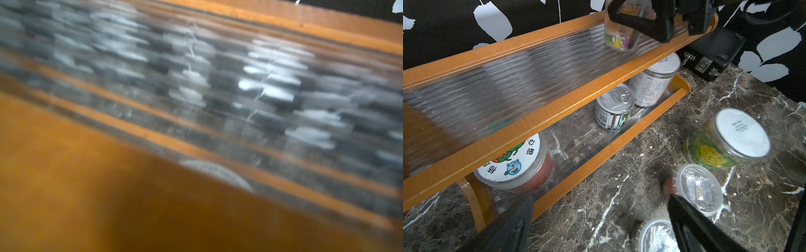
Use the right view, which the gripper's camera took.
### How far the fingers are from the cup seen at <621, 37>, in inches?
The cup seen at <621, 37> is located 7.2 in from the end effector's fingertips.

